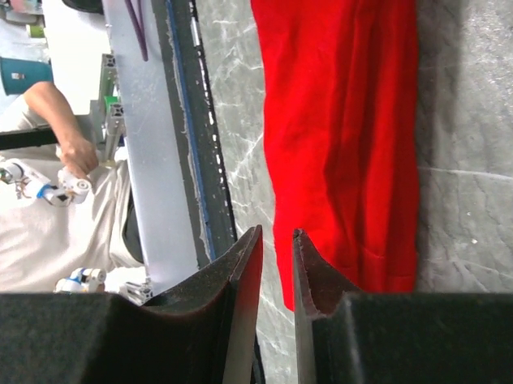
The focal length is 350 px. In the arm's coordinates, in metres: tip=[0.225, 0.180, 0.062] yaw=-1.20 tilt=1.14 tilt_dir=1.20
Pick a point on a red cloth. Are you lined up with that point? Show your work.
Red cloth: pixel (338, 44)
Going straight down, the gripper lands at: (316, 228)
Offset right in the picture ≈ 0.017 m
Offset up in the picture ≈ 0.076 m
Picture right, in the arm's axes = (cos(yaw), sin(yaw)) = (cos(-1.20), sin(-1.20)) = (0.362, -0.932)
Picture up, in the arm's axes = (-sin(yaw), cos(yaw)) = (0.932, 0.362)
Move = offset right · picture right + offset up · picture up = 0.017 · (0.362, -0.932) + 0.076 · (0.932, 0.362) = (0.077, 0.012) m
Goal = tip + move = (0.225, 0.180) + (0.077, 0.012) = (0.302, 0.192) m
Distance to move = √(0.077² + 0.012²) = 0.078 m
Lined up (within 0.02 m)? 0.078 ≥ 0.02, so no
